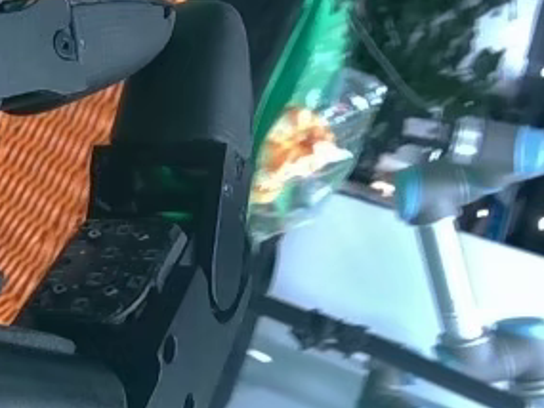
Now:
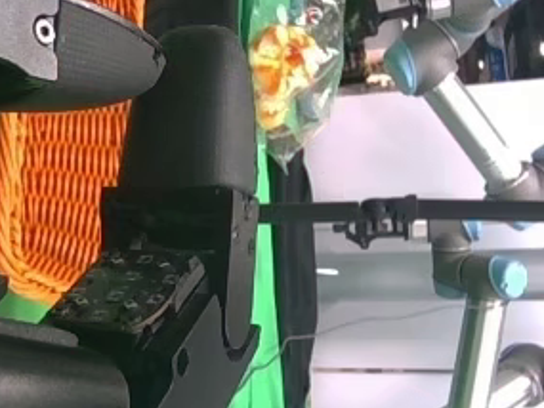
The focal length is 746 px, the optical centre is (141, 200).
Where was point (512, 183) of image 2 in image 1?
[466, 344]
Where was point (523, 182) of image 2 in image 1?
[477, 346]
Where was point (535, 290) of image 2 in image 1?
out of view
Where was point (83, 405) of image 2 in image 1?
on the gripper
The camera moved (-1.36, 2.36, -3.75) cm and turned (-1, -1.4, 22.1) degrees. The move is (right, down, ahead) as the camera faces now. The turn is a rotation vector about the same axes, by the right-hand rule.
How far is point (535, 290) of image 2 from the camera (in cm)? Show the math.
In image 1: out of view, so can't triangulate
Depth by eye ≈ 154.8 cm
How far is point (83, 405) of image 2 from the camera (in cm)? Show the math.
In image 1: it moves with the camera, so can't triangulate
Depth by eye ≈ 10.0 cm
